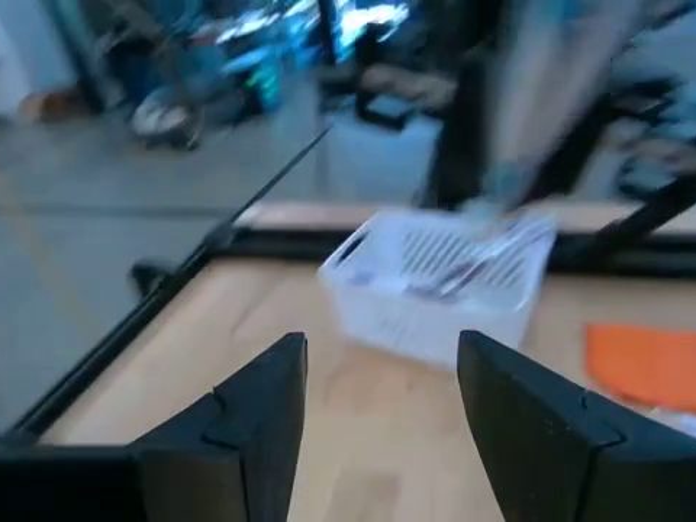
Please report the distance between the lens and the point at (412, 254). Report lengths in centimetres.
55.3 centimetres
Of the two, the point at (492, 418) and the point at (60, 411), which one is farther back?
the point at (60, 411)
Give me the depth of the point at (647, 406). Report lengths in centimetres.
37.5 centimetres
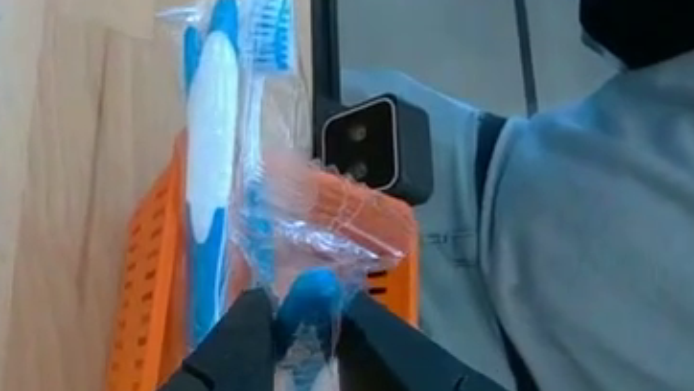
Please report the distance between the lens and the point at (77, 127). Report lengths in centimetres.
22.4 centimetres
Of the two, the point at (453, 271) and the point at (660, 183), which one is farther back?
the point at (453, 271)
Give me the depth of the point at (87, 330). Report lengths in centimetres.
21.0 centimetres
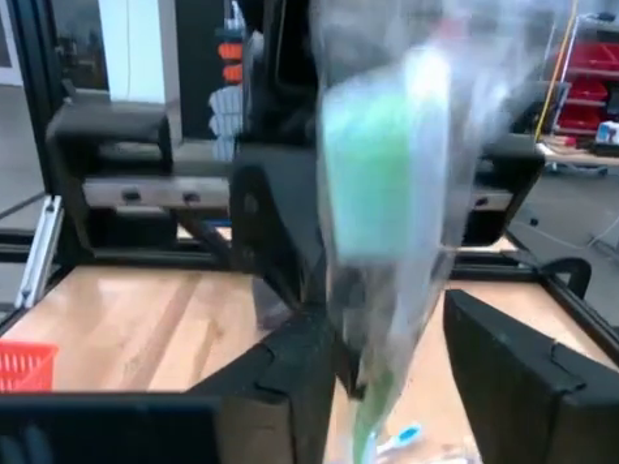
Please report the distance between the lens and the point at (183, 175). Report lengths in centimetres.
16.3 centimetres
Of the two, the point at (51, 303) and the point at (605, 227), which one is farther back?
the point at (605, 227)
Give me the depth of the point at (485, 213). Report lengths in centimetres.
19.2 centimetres
